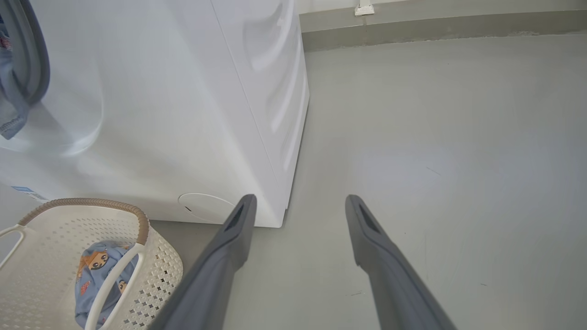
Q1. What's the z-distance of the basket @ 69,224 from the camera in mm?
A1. 397 millimetres.

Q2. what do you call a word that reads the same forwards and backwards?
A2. It's called a palindrome.

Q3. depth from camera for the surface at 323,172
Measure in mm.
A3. 464 millimetres.

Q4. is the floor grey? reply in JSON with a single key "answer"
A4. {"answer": "yes"}

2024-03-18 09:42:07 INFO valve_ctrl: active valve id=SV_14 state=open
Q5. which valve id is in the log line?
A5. SV_14

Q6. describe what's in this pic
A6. A two-fingered gripper points over a grey floor, with a white front-loading machine at the left and a basket holding a blue printed cloth in front of it.

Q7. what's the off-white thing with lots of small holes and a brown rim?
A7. It's a laundry basket.

